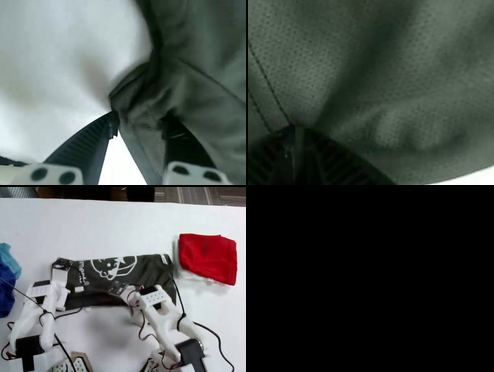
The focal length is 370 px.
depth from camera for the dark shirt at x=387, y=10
11.1 cm
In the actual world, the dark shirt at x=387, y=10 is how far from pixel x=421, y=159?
5.0 cm
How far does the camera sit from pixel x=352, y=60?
11.6 cm
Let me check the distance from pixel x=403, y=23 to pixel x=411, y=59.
1.1 cm
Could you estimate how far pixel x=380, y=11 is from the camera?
11.1 cm
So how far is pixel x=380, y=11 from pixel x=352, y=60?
1.7 cm
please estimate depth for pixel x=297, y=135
11.8 cm
